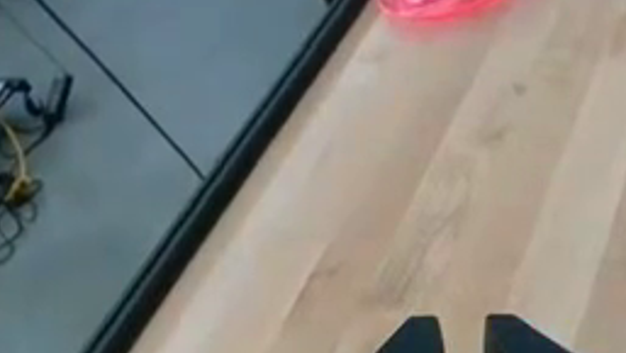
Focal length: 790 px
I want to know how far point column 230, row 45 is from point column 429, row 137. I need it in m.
2.285 meters
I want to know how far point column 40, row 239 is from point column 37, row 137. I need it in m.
0.639 meters
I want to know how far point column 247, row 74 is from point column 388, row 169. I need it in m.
2.056 meters
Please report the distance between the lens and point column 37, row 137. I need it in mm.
3047 millimeters
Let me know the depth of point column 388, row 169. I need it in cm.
57.8 centimeters
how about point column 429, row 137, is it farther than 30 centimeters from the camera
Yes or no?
Yes
